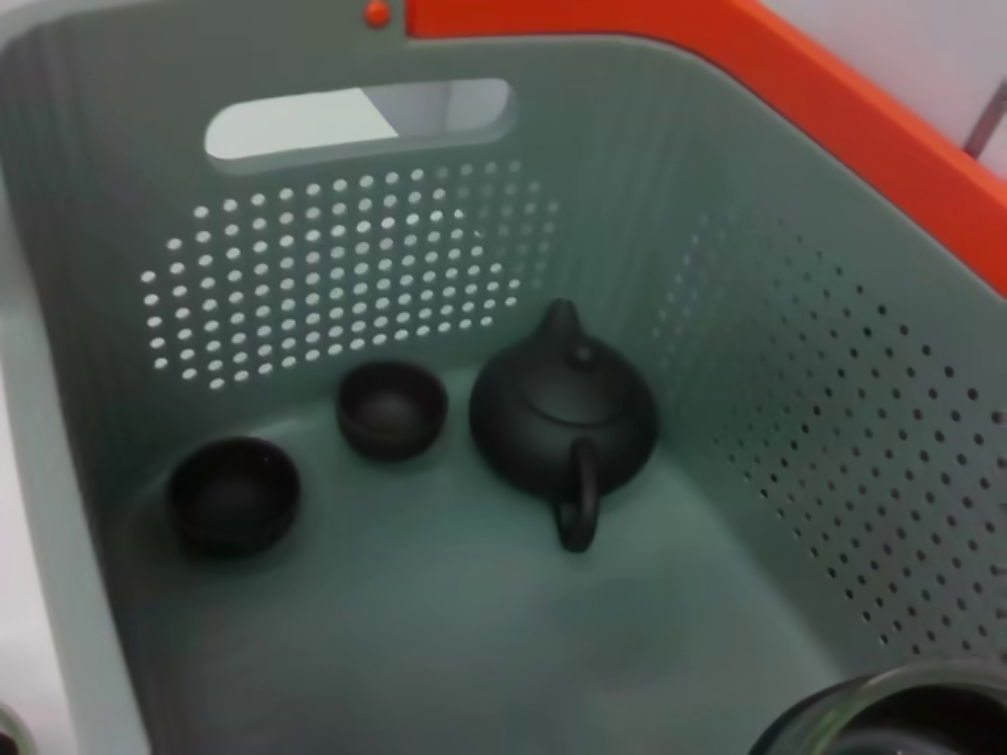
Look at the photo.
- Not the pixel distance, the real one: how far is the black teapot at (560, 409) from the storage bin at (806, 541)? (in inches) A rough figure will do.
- 4 inches
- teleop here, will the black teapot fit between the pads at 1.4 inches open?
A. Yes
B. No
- B
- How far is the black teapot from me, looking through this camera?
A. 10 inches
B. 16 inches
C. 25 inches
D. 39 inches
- B
